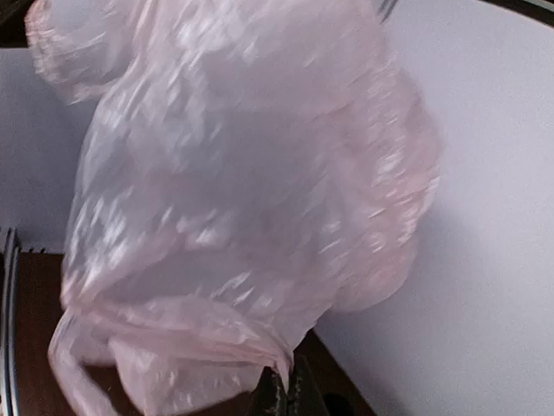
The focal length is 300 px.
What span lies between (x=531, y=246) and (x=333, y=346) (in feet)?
1.73

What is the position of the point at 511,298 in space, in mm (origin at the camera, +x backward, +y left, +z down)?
(-424, -438, 170)

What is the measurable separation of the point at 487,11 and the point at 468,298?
622mm

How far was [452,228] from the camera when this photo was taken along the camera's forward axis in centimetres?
53.6

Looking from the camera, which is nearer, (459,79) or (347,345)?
(459,79)

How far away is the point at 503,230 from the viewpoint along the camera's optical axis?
455 millimetres

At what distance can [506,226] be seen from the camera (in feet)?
1.48

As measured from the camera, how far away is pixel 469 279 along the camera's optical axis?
496mm

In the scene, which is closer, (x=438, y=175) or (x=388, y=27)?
(x=438, y=175)

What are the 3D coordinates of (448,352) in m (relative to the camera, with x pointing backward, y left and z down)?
(-0.501, -0.352, 0.299)

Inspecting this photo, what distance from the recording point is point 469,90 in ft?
1.67

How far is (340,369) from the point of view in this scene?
68.1 cm

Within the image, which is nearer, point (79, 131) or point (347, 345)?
point (79, 131)

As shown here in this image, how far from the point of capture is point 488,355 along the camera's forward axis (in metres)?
0.44

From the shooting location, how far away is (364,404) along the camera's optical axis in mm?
607

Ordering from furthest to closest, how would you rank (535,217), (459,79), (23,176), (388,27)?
(388,27) → (459,79) → (23,176) → (535,217)

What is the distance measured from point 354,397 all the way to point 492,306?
15.32 inches

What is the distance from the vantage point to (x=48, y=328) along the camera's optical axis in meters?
0.41

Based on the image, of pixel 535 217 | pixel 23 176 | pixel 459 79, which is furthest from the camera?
pixel 459 79

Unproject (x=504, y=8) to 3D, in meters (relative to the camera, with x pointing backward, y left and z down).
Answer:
(-0.416, -0.491, -0.433)

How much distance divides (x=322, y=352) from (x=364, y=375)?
12.7 cm

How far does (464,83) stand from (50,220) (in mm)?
956

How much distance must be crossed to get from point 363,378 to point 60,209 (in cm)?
80.9
